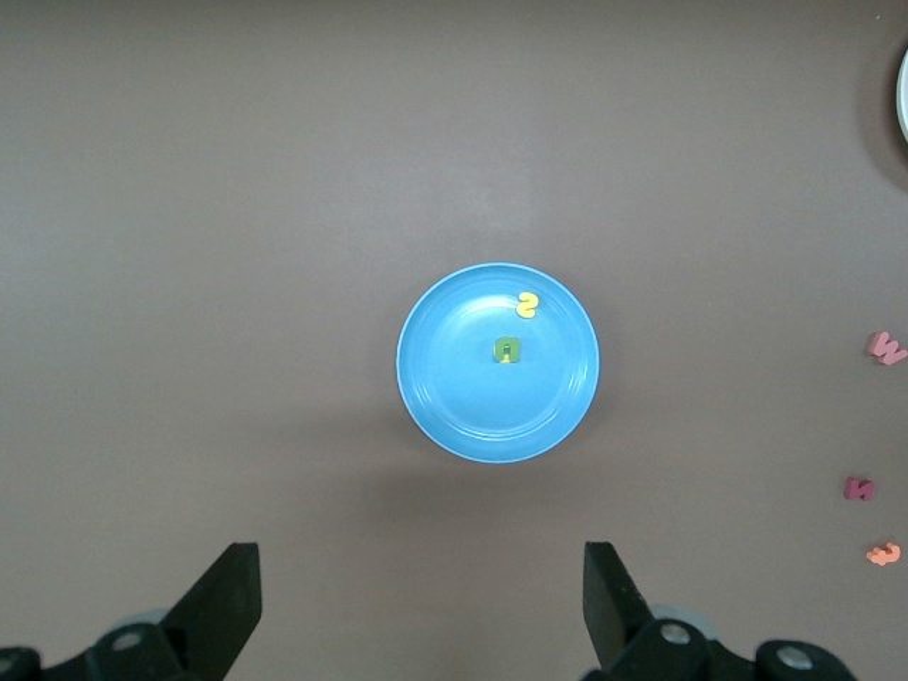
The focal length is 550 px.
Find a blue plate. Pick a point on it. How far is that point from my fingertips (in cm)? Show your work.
Where the fingertips would meet: pixel (423, 554), depth ≈ 16.4 cm
Blue plate: pixel (497, 348), depth ≈ 55.2 cm
Forward = object depth - fingertip depth = 55.2 - 16.4 = 38.8 cm
Right of the fingertips ≈ 4.9 cm
Down from the fingertips ≈ -6.1 cm
Total distance = sqrt(forward^2 + right^2 + down^2) = sqrt(38.8^2 + 4.9^2 + (-6.1)^2) = 39.6 cm
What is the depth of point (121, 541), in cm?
57.0
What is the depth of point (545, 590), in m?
0.579
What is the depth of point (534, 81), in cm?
53.2
